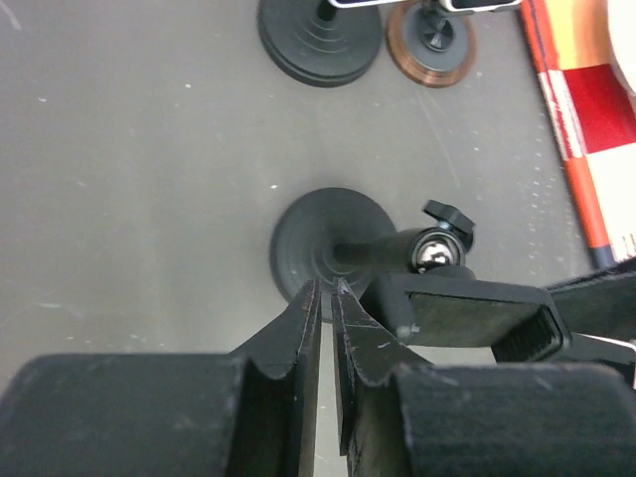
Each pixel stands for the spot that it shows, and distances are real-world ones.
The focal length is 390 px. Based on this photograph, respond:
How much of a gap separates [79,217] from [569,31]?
50.2cm

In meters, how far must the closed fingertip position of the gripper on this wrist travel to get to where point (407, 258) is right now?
0.04

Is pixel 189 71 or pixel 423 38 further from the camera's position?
pixel 423 38

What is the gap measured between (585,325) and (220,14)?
1.129ft

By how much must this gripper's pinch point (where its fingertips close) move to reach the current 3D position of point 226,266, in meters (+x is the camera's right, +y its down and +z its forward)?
(-0.078, 0.003, 0.158)

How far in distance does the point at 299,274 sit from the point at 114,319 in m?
0.14

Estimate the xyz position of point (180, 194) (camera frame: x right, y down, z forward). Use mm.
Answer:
(-112, -35, 304)

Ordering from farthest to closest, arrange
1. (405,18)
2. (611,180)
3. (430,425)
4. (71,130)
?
(611,180) > (405,18) > (71,130) > (430,425)

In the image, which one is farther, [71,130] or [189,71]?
[189,71]

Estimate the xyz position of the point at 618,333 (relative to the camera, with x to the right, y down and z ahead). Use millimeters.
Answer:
(138, 44, 179)

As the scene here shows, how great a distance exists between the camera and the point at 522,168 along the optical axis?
0.39 metres

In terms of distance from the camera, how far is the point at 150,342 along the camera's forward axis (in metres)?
0.29

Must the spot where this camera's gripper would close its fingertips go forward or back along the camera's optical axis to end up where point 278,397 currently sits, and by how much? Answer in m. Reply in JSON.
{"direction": "back", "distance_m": 0.102}

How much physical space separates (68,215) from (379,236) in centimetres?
23.9

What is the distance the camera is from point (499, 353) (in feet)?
0.52

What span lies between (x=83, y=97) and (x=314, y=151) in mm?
183

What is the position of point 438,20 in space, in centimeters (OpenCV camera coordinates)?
(10.7, -20.3, 35.6)

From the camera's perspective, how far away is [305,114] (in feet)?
1.10

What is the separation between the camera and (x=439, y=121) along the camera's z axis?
0.37 meters

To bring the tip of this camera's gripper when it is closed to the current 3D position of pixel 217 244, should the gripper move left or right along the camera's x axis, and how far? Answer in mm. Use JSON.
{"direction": "left", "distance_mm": 85}

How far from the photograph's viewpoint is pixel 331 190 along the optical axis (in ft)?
1.05

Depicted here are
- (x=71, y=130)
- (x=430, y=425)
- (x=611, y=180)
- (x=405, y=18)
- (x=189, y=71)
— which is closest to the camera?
(x=430, y=425)

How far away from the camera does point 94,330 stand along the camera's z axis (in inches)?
11.05

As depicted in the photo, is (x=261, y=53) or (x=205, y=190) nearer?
(x=205, y=190)

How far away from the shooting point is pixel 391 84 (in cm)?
35.9

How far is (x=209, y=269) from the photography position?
304 millimetres

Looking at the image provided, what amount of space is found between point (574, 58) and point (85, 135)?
1.556ft
